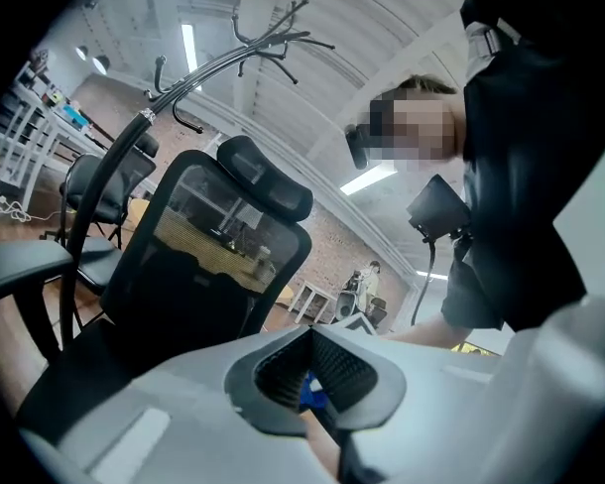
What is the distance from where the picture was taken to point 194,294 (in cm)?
33.5

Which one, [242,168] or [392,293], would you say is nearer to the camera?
[242,168]

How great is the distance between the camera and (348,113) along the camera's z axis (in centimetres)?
150.3

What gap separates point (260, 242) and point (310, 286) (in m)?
2.551

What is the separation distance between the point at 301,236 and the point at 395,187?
105.75 inches

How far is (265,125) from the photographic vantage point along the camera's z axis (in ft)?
8.657

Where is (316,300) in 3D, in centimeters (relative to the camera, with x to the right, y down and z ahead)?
(32.4, 131.8, 322.2)

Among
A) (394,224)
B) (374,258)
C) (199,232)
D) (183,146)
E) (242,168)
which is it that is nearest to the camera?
(199,232)

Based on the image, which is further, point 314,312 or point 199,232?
point 314,312

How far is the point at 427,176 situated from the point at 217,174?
2.679 m

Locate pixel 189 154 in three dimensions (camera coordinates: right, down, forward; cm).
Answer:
(-33.5, -26.5, 35.3)

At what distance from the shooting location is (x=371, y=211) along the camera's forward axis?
3.106 m

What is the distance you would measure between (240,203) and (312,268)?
2.898 meters

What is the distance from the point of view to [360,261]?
371.7 cm

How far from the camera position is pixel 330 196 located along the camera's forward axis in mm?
3116

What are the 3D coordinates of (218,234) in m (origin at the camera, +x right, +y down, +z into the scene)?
(-0.238, -0.023, 0.395)

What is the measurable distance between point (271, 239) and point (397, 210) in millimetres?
2849

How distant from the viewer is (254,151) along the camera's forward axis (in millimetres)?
453

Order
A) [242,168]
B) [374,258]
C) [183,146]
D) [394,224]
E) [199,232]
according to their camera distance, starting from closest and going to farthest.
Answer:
1. [199,232]
2. [242,168]
3. [183,146]
4. [394,224]
5. [374,258]

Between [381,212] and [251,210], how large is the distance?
3.050 metres

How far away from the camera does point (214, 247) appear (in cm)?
38.4

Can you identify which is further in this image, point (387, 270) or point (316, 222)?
point (387, 270)

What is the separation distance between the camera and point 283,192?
0.506 meters
